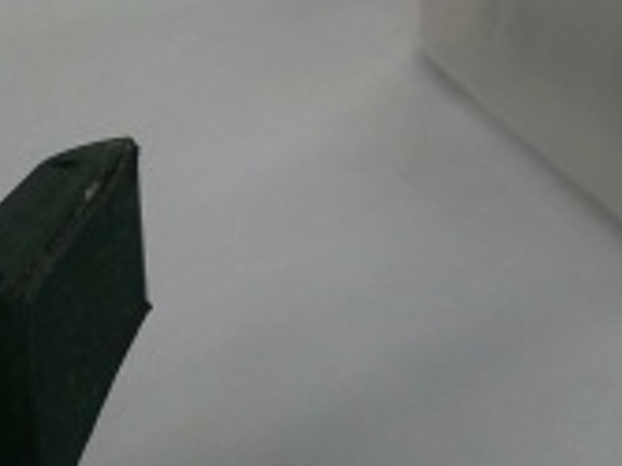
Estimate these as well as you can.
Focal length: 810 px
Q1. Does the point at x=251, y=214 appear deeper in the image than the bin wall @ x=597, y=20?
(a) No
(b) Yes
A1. (b)

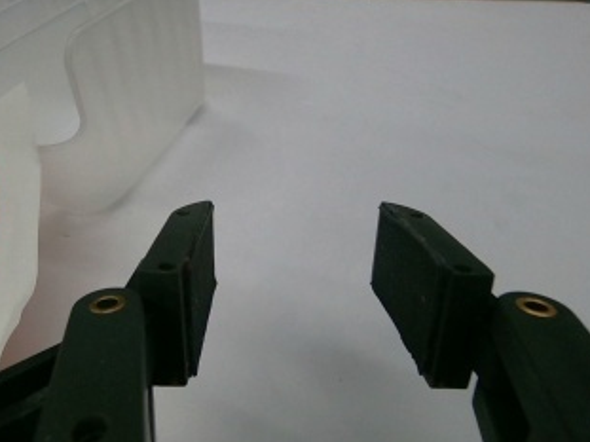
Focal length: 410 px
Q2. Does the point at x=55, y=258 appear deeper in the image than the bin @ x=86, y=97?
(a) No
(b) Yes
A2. (b)

